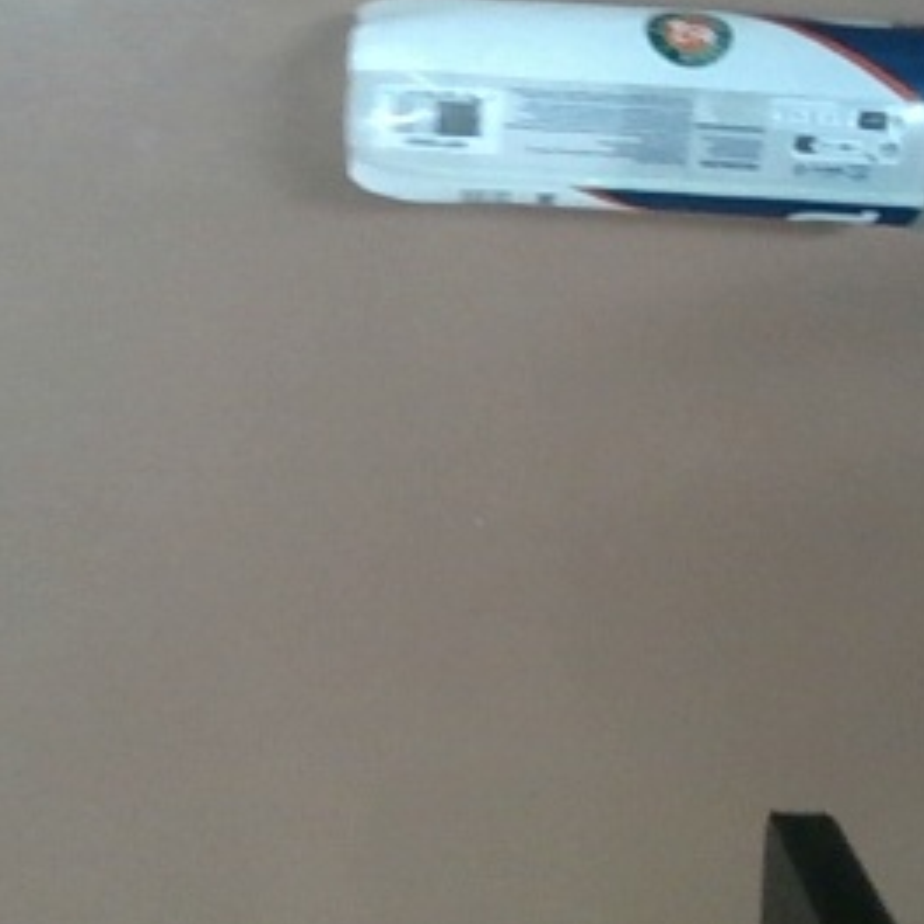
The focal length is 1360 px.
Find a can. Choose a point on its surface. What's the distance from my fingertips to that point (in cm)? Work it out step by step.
Where the fingertips would meet: pixel (366, 888), depth ≈ 16.4 cm
Can: pixel (484, 99), depth ≈ 46.6 cm
Forward = object depth - fingertip depth = 46.6 - 16.4 = 30.2 cm
Right of the fingertips ≈ 2.2 cm
Down from the fingertips ≈ -15.7 cm
Total distance = √(forward² + right² + down²) = √(30.2² + 2.2² + (-15.7)²) = 34.1 cm
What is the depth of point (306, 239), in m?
0.555
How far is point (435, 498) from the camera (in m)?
0.584
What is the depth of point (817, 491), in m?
0.579
